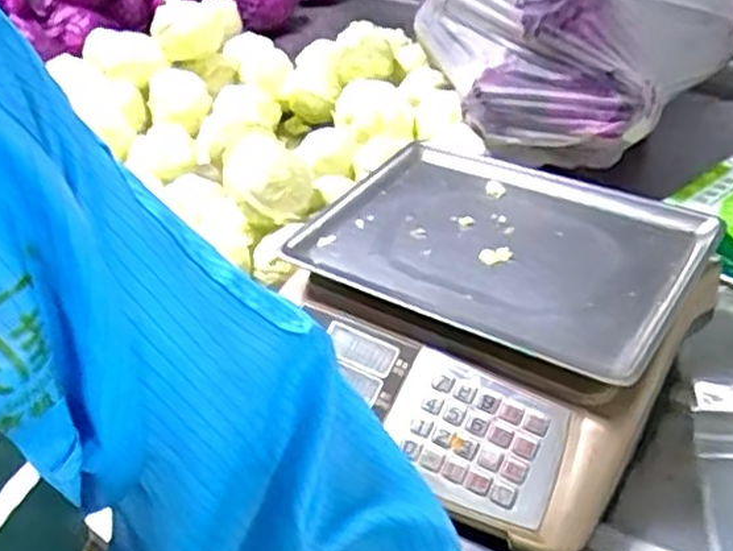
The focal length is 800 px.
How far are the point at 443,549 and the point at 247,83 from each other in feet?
3.204

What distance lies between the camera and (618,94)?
2.739 feet

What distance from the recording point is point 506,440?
23.93 inches

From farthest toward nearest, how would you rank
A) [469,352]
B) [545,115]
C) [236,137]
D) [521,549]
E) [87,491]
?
1. [236,137]
2. [545,115]
3. [469,352]
4. [521,549]
5. [87,491]

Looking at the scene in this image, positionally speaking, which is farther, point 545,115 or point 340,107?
point 340,107

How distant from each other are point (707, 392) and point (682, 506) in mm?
100

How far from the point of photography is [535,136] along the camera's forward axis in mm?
891

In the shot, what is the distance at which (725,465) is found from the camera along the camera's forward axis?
63.0cm

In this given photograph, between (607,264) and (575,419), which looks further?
(607,264)

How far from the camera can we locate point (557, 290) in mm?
679

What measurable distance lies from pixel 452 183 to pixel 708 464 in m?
0.363

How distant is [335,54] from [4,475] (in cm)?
103.4

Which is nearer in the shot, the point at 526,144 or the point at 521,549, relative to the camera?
the point at 521,549

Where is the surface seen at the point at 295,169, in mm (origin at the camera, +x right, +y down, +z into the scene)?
(-73, -111, 838)

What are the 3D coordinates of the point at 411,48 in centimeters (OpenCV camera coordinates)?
(6.6, -32.7, 115.2)

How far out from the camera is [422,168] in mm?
851

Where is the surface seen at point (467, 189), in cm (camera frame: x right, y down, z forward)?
(10.3, -8.8, 81.8)

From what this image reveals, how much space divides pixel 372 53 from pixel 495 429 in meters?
0.691

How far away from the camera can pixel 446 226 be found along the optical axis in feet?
2.536

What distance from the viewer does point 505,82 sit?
36.09 inches

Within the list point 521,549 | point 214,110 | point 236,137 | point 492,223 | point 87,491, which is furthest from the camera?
point 214,110

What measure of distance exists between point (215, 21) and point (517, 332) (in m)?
0.894

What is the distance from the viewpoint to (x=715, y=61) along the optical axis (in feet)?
2.975
